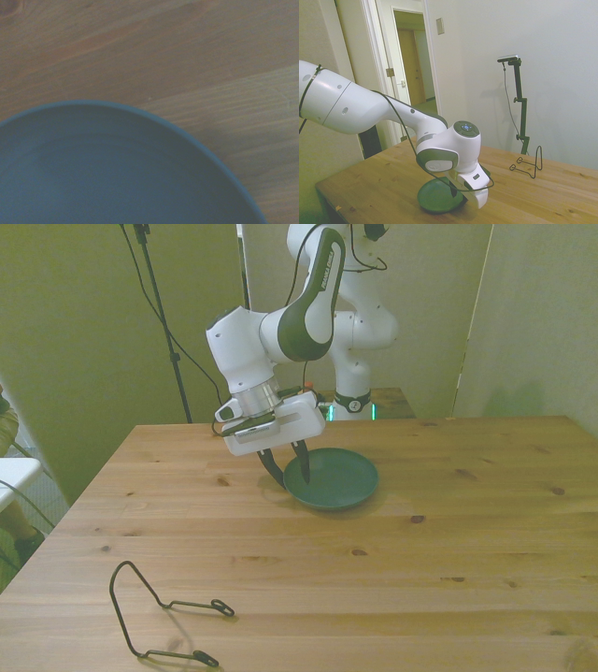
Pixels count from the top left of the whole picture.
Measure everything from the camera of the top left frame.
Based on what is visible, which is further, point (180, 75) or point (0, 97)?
point (0, 97)

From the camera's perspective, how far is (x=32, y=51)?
204 millimetres

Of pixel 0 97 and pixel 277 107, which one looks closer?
pixel 277 107

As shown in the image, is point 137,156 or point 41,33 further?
point 41,33

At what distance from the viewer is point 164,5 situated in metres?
0.18

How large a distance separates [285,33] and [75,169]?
0.397 ft

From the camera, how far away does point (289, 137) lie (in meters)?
0.15

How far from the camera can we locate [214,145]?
0.16 metres

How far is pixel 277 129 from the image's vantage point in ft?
0.49

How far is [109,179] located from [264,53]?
0.315ft

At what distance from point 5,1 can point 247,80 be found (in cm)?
15.7

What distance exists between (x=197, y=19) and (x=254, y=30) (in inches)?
1.12

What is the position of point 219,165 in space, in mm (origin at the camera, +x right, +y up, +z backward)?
(30, -23, -147)

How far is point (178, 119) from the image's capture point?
16.6 centimetres

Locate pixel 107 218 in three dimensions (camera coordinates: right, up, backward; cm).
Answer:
(-2.1, -5.3, -16.9)

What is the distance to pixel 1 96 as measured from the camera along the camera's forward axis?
208 millimetres

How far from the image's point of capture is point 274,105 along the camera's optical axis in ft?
0.50

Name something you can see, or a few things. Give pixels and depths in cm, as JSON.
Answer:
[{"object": "plate", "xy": [99, 183], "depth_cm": 17.3}]
